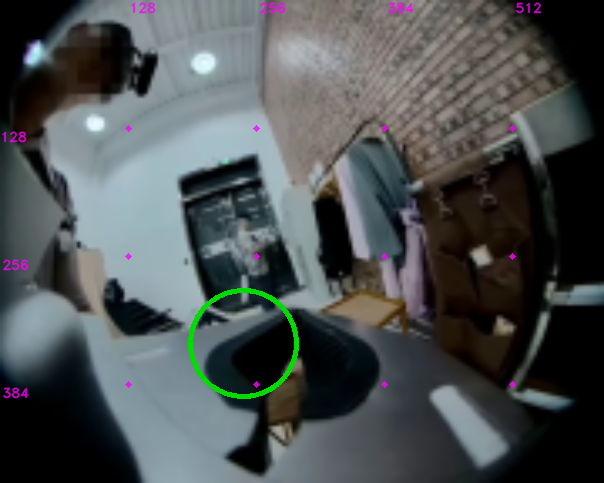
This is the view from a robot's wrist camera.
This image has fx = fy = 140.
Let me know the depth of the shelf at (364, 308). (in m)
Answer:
0.55 m
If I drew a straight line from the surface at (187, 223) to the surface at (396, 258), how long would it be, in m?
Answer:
3.75 m
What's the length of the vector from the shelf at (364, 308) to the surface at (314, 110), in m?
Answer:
1.94 m
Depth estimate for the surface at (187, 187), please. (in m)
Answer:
2.77 m
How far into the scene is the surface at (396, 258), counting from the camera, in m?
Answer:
0.65 m
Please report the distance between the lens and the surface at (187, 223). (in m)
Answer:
2.76 m
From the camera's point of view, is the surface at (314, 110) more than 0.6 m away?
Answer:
Yes
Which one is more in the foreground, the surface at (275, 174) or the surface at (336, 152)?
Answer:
The surface at (336, 152)
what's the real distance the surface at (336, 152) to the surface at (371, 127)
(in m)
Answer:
0.51 m
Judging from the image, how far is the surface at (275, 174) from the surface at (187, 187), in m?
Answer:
2.16 m
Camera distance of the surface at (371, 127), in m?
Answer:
0.80 m
